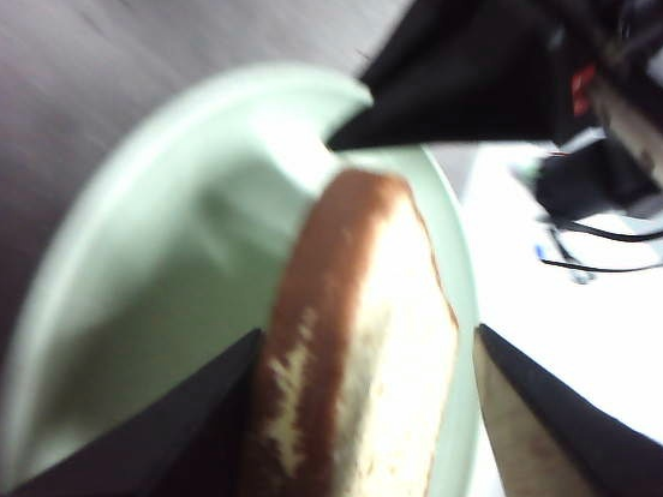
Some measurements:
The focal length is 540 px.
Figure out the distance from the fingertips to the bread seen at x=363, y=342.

1.0 inches

